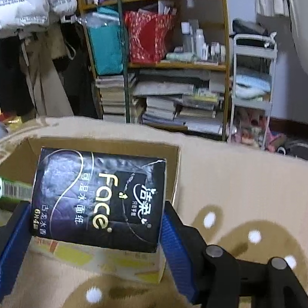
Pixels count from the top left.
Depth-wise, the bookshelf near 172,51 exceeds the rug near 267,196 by 742 mm.
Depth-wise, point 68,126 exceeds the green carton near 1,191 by 382 mm.
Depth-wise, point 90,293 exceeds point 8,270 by 189 mm.
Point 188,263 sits 75 mm from the camera.
